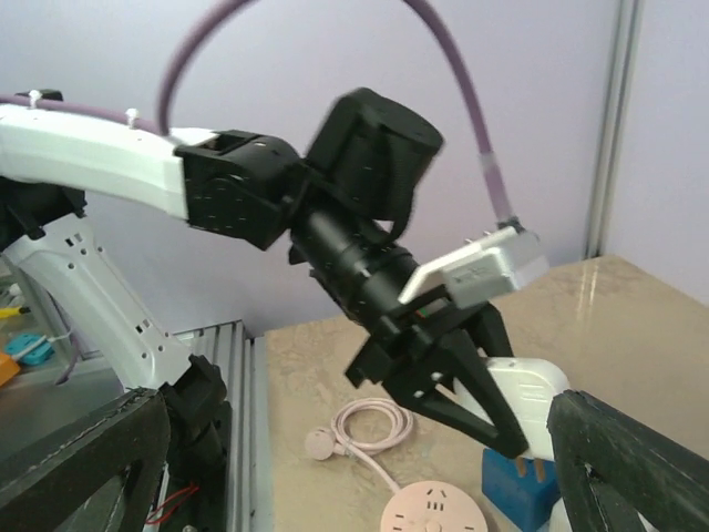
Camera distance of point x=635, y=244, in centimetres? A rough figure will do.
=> That's 80 centimetres.
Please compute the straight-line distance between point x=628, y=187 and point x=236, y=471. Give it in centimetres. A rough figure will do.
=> About 80 centimetres, straight-line.
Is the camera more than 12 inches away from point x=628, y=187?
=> yes
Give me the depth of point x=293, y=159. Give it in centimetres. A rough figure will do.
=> Estimated at 32 centimetres.
